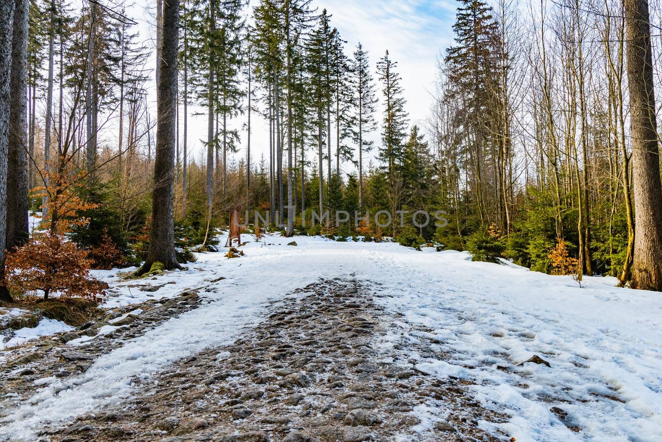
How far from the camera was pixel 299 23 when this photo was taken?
20545mm

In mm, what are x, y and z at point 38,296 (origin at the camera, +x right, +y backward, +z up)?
(-4140, -4701, -1070)

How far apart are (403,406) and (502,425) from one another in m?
0.55

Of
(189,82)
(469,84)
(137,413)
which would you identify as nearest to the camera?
(137,413)

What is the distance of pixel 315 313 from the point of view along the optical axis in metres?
4.26

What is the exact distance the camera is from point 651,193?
5.46 meters

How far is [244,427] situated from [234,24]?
1998 centimetres

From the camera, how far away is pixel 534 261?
8878 millimetres

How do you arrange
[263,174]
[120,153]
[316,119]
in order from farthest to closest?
[263,174] > [316,119] > [120,153]

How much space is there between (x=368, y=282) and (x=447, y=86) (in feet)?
49.1

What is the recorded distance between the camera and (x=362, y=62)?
28.4 m

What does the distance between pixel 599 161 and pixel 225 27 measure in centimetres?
1747

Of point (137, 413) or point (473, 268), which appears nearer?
point (137, 413)

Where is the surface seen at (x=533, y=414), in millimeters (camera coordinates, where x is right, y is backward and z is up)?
(1205, -1899, -1147)

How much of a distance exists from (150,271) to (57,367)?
4876 millimetres

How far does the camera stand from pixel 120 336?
357 cm

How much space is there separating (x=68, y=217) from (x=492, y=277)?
30.9 ft

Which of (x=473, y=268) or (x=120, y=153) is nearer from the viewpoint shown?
(x=120, y=153)

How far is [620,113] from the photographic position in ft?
19.8

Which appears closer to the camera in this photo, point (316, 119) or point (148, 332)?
point (148, 332)

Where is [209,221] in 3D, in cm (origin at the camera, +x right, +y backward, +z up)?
(-445, -1197, -1)

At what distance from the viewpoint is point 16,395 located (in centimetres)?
229

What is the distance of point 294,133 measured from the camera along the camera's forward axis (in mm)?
27559
